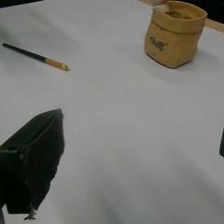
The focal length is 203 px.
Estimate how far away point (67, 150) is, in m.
0.211
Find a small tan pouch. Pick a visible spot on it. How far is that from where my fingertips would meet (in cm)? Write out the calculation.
Where the fingertips would meet: at (137, 127), depth ≈ 11.2 cm
Small tan pouch: at (175, 35), depth ≈ 28.1 cm
Forward = object depth - fingertip depth = 28.1 - 11.2 = 16.9 cm
Right of the fingertips ≈ 6.7 cm
Down from the fingertips ≈ -11.6 cm
Distance = sqrt(forward^2 + right^2 + down^2) = sqrt(16.9^2 + 6.7^2 + (-11.6)^2) = 21.6 cm
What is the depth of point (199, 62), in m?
0.335
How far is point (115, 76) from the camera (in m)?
0.304
